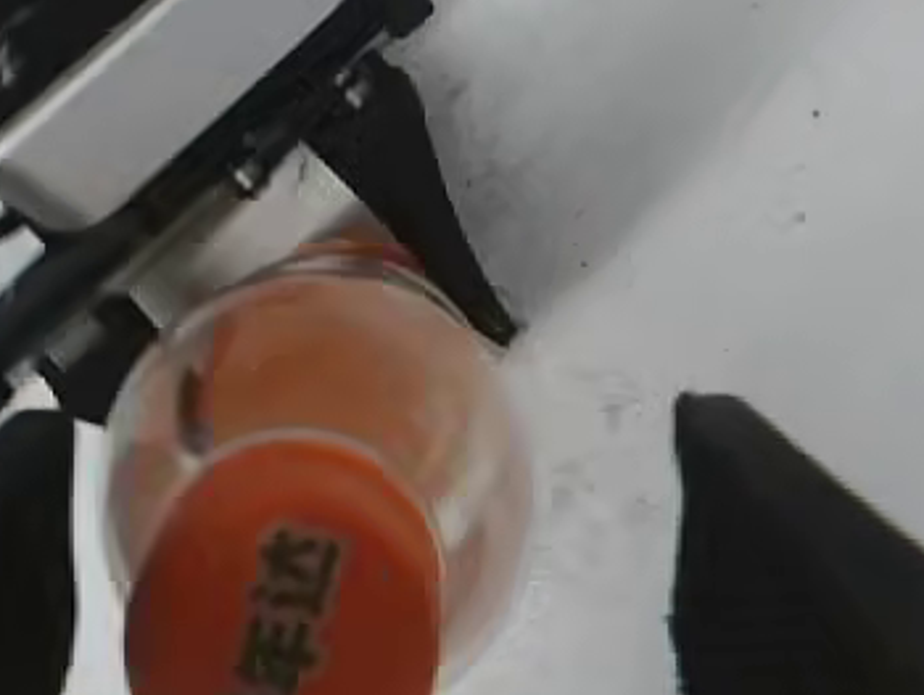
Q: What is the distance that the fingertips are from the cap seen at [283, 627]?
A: It measures 1.5 centimetres.
